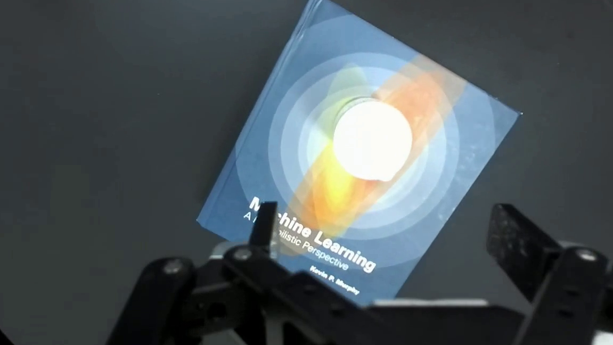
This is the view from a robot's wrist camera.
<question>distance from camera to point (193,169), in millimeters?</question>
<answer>411 millimeters.</answer>
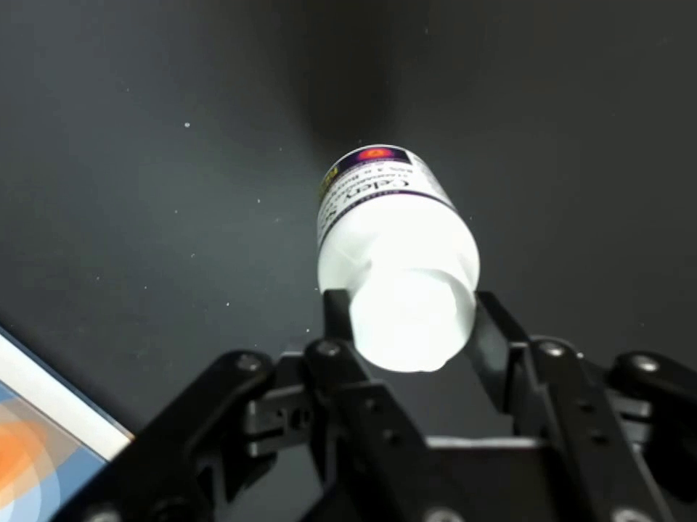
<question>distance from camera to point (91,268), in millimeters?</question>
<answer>323 millimeters.</answer>
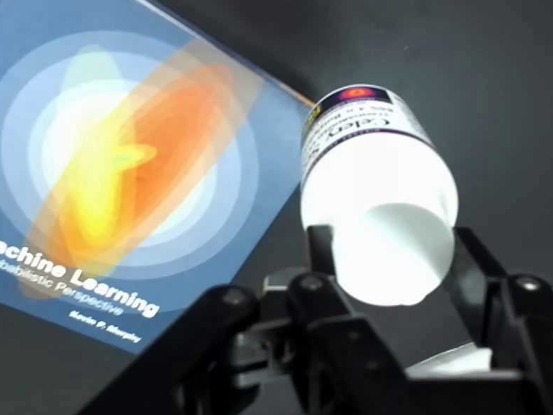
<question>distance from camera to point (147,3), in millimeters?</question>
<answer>294 millimeters.</answer>
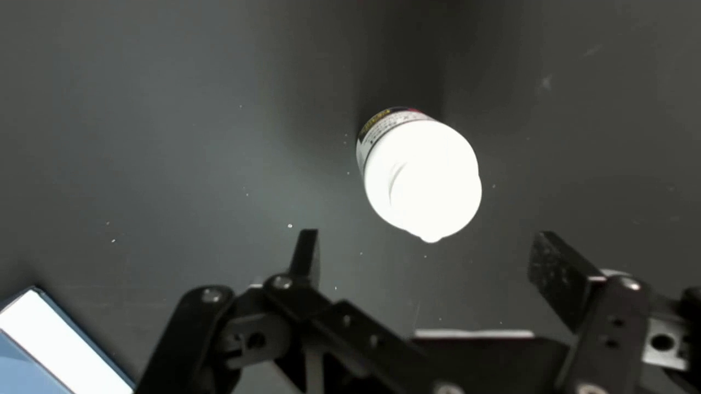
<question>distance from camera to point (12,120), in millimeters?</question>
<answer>247 millimeters.</answer>
